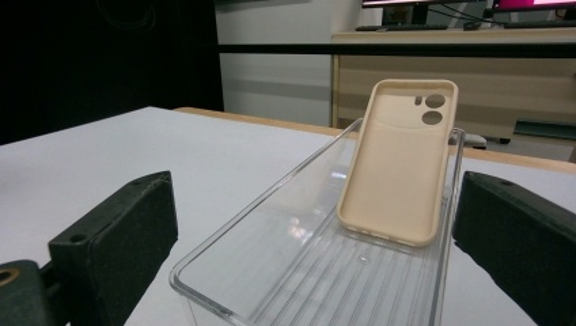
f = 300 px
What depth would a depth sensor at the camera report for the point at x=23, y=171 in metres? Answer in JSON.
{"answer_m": 0.390}

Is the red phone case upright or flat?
The phone case is beige, not red, and it is propped up at a slant.

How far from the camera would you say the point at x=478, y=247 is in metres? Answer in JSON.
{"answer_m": 0.082}

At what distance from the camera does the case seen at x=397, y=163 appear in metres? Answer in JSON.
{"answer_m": 0.267}

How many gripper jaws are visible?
Two

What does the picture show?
A beige phone case leans in a clear plastic container on a white table, between two dark gripper jaws.

